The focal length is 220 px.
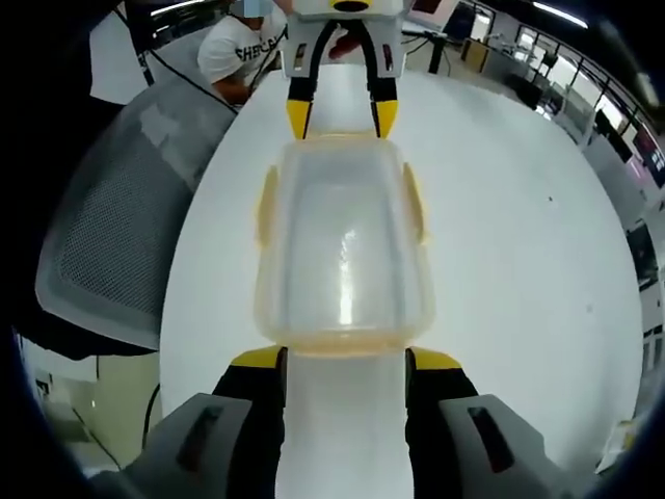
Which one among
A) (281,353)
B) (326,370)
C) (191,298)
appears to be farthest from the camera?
(191,298)

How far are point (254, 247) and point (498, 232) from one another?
28.8 centimetres

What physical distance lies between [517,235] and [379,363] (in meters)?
0.239

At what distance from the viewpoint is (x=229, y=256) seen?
21.5 cm

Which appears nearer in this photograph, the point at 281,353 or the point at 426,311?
the point at 281,353

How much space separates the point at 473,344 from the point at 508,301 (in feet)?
0.224

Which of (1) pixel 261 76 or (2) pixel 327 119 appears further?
(1) pixel 261 76

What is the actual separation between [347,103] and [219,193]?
27.7 centimetres

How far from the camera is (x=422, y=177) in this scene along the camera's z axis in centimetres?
25.6

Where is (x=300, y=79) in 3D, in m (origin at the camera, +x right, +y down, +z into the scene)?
(-0.033, -0.145, 0.139)

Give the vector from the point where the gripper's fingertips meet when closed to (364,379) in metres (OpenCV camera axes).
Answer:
(0.009, 0.052, 0.037)

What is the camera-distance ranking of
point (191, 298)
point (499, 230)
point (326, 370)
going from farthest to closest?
point (499, 230) > point (191, 298) > point (326, 370)

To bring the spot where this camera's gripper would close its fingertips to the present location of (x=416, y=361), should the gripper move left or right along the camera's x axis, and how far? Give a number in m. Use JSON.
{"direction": "right", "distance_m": 0.023}

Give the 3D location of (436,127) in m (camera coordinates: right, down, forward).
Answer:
(0.169, -0.221, 0.313)

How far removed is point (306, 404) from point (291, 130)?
0.360 m

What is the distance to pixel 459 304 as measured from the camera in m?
0.189

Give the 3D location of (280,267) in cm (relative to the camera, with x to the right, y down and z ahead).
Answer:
(-5.5, 1.3, 19.8)

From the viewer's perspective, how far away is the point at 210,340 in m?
0.178

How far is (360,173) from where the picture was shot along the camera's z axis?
0.251m

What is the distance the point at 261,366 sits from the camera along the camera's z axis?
0.267ft

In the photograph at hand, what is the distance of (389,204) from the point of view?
0.763 feet

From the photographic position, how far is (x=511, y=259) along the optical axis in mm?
208

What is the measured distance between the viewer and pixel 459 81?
0.462 m

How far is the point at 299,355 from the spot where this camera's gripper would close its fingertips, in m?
0.073

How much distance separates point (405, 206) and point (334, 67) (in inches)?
20.83

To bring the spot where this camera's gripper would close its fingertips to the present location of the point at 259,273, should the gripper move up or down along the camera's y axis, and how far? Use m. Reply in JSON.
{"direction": "up", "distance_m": 0.035}

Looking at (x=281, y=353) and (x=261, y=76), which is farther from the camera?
(x=261, y=76)
